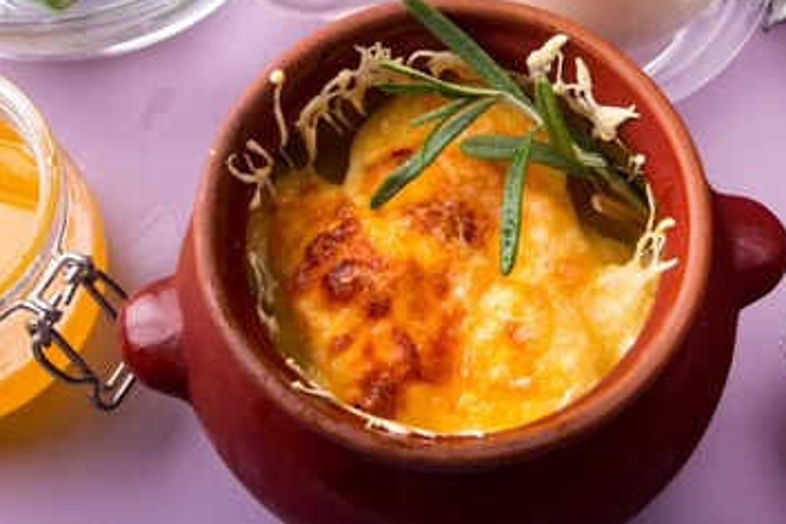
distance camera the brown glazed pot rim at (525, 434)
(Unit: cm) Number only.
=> 47.5
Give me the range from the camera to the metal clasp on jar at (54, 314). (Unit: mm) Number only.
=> 540
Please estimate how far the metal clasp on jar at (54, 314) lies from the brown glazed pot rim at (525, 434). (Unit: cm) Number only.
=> 12.0
